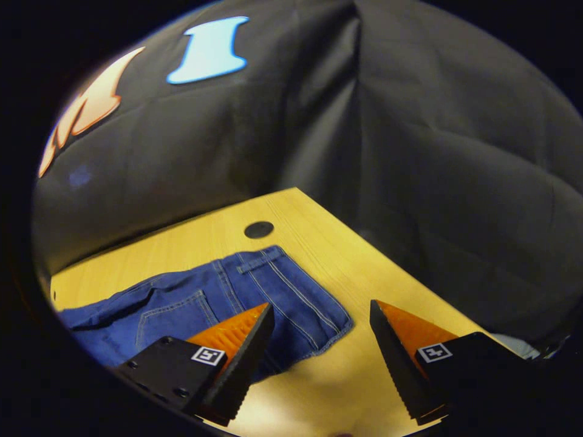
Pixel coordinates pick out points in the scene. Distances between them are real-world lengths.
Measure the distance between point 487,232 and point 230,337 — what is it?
2.027ft

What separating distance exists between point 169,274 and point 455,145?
27.48 inches

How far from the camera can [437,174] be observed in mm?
417

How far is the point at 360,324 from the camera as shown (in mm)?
171

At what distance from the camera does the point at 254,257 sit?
258 mm

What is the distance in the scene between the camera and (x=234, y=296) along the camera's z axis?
21.8 cm

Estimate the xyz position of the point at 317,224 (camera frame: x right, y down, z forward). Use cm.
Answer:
(5.0, 1.2, 36.5)

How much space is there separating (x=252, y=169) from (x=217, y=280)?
0.309 m

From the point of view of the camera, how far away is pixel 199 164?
35.7 centimetres

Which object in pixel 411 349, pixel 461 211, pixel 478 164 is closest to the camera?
pixel 411 349

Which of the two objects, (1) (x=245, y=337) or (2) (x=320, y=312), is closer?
(1) (x=245, y=337)

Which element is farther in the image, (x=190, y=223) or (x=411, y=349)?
(x=190, y=223)

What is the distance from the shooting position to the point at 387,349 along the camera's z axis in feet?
0.249

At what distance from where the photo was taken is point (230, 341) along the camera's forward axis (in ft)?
0.273

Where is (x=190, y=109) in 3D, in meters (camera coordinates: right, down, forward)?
(-0.198, -0.226, 0.270)

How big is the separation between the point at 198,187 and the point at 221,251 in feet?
0.576

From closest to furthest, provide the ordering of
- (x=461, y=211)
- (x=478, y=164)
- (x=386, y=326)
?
1. (x=386, y=326)
2. (x=478, y=164)
3. (x=461, y=211)

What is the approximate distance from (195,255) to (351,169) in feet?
1.809

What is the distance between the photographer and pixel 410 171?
1.594ft

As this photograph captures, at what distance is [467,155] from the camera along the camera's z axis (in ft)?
1.040

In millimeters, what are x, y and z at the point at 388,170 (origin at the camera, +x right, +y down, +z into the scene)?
(304, -179, 543)

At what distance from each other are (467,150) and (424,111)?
167mm
